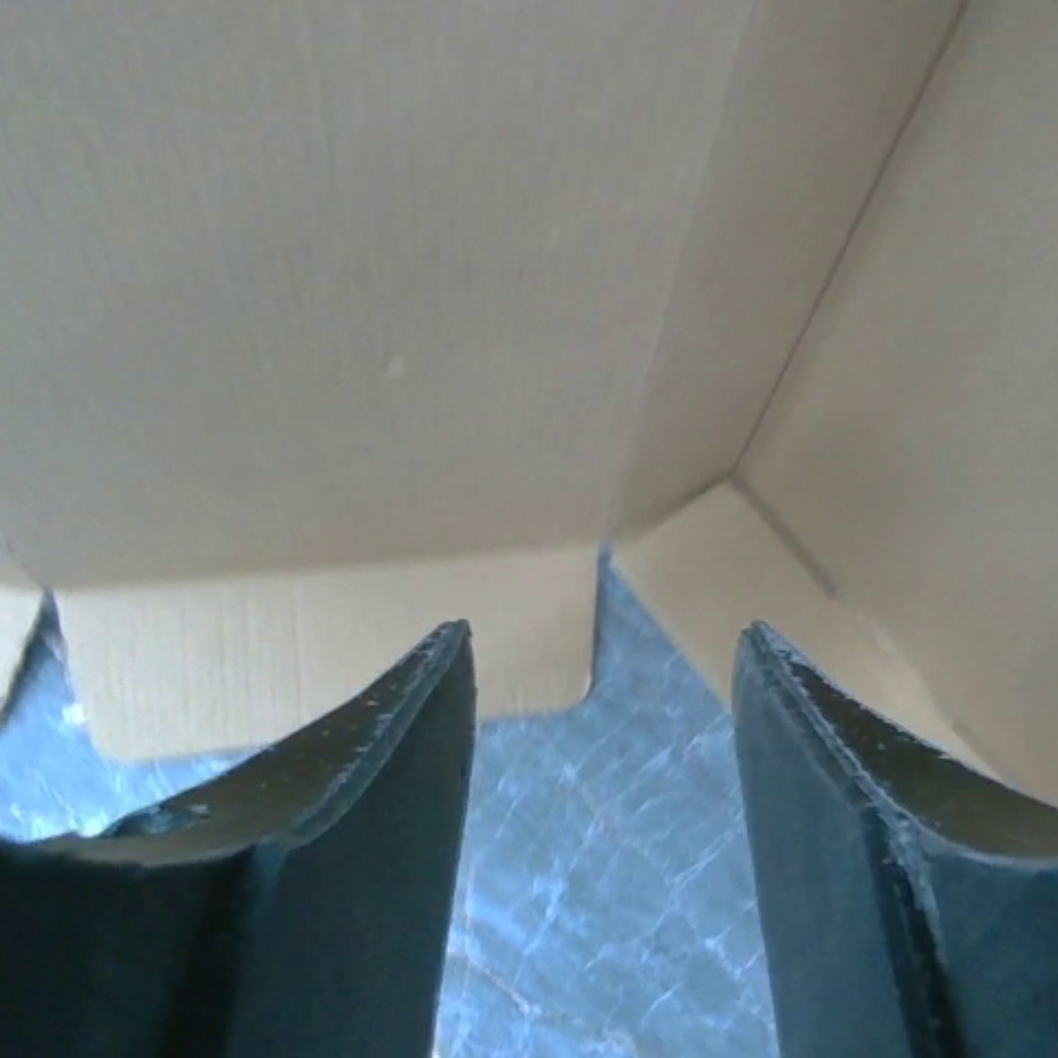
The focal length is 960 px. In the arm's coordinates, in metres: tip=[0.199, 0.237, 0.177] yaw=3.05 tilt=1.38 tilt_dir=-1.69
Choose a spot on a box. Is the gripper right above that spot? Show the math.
Box: at (236, 318)
Where the gripper would land: (547, 838)
Gap right in the picture ≈ -0.079 m
Gap up in the picture ≈ 0.087 m
Picture right, in the arm's axes = (cos(yaw), sin(yaw)) = (cos(3.05), sin(3.05)) = (-0.996, 0.091)
Picture up, in the arm's axes = (-sin(yaw), cos(yaw)) = (-0.091, -0.996)
Move = gap right × picture right + gap up × picture up = -0.079 × (-0.996, 0.091) + 0.087 × (-0.091, -0.996) = (0.071, -0.094) m
Goal = tip + move = (0.199, 0.237) + (0.071, -0.094) = (0.270, 0.143) m
Length of the move = √(0.071² + (-0.094)²) = 0.118 m
Lined up (within 0.02 m)? 0.118 ≥ 0.02, so no
